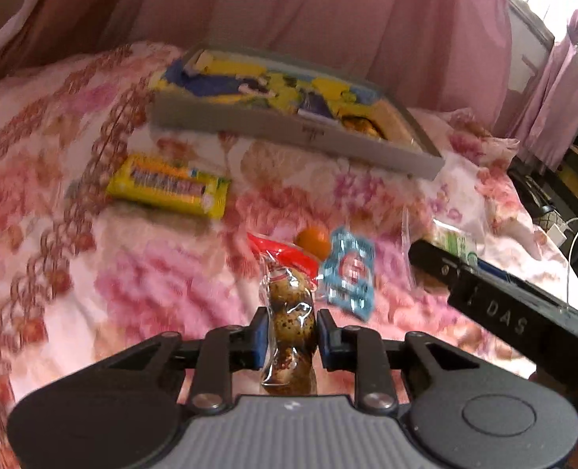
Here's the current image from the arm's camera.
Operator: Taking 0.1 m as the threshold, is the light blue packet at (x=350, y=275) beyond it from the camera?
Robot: yes
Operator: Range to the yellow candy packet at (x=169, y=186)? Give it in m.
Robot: ~0.241 m
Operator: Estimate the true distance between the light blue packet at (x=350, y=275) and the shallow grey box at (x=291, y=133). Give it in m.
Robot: ~0.157 m
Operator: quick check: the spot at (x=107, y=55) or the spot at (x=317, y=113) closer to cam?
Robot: the spot at (x=317, y=113)
